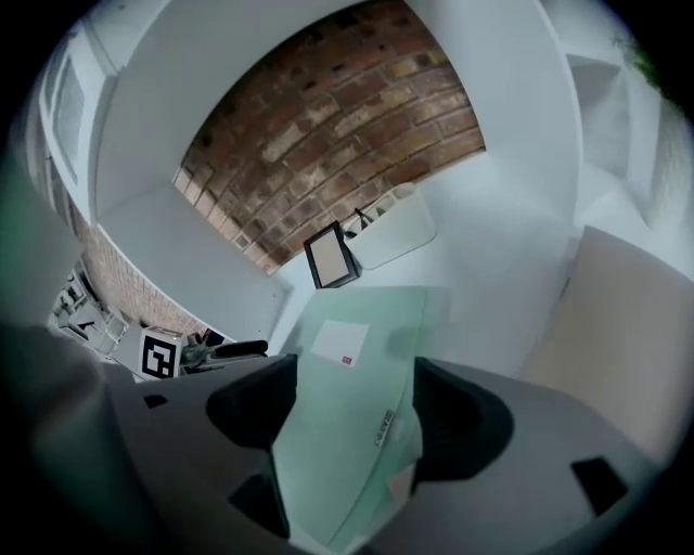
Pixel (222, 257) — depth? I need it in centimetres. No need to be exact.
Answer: 38 cm or so.
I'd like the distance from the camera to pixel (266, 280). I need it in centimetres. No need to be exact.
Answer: Roughly 49 cm.
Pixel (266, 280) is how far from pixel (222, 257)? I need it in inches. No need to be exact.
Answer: roughly 6 in
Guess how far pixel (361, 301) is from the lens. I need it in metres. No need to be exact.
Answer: Somewhere near 0.25 m.
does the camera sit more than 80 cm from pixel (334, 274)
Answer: no
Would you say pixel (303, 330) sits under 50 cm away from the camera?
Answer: yes
